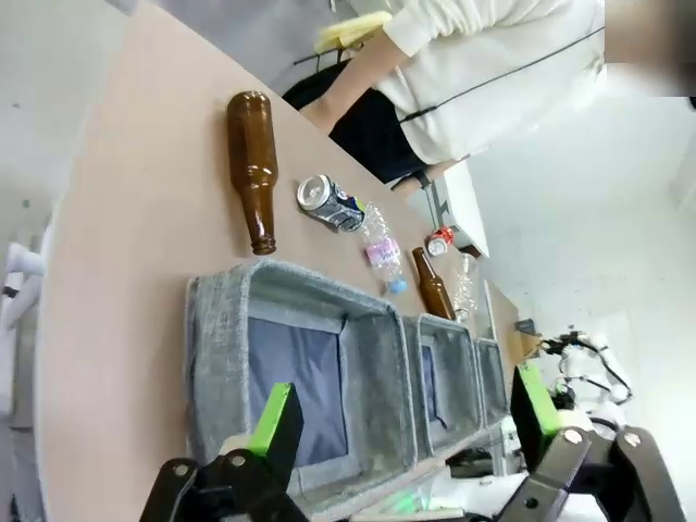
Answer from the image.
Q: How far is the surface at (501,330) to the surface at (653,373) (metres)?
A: ~1.79 m
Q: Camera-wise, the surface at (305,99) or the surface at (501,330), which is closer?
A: the surface at (305,99)
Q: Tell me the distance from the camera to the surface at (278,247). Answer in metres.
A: ~0.47 m
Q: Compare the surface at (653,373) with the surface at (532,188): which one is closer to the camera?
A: the surface at (653,373)
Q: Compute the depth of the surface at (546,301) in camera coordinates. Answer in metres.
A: ~3.32 m
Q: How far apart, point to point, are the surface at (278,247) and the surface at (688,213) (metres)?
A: ~3.97 m
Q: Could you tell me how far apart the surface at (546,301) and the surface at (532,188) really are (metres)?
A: ~1.05 m
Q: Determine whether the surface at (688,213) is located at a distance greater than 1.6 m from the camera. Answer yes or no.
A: yes
